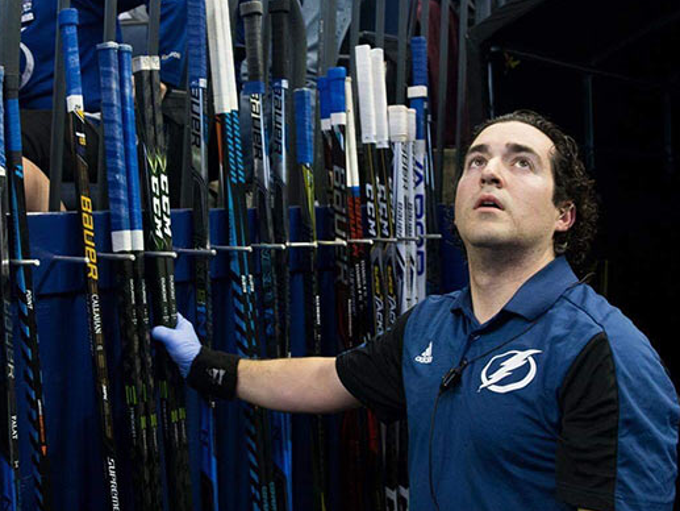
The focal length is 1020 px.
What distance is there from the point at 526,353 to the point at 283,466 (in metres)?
1.21

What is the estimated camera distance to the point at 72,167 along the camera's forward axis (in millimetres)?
2812

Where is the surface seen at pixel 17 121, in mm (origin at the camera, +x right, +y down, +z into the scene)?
(-770, -319, 2407)

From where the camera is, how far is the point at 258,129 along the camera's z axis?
320 centimetres

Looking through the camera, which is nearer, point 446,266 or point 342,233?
point 342,233

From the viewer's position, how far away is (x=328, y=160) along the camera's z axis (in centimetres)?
355

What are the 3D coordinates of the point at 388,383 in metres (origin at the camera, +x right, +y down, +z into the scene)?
(0.14, 0.36, 2.89)

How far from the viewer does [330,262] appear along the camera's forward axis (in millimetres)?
3775

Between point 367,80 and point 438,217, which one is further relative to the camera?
point 438,217

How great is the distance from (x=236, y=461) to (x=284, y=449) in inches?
6.7

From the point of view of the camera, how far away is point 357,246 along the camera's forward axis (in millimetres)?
3665

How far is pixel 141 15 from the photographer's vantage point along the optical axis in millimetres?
4568

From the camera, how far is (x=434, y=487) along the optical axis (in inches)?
101

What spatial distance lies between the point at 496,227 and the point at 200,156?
0.93 meters

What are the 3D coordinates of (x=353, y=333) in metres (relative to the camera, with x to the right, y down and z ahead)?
(0.05, 0.28, 3.68)

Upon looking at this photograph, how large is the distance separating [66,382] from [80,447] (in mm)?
190

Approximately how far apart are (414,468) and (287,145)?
125 cm

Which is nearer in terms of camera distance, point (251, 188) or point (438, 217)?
point (251, 188)

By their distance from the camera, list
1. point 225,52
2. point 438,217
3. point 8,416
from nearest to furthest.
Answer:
point 8,416 → point 225,52 → point 438,217

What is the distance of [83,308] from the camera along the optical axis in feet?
9.11

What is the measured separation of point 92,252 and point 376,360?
0.86 m

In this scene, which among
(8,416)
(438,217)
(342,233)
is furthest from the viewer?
(438,217)

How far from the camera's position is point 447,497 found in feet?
8.22
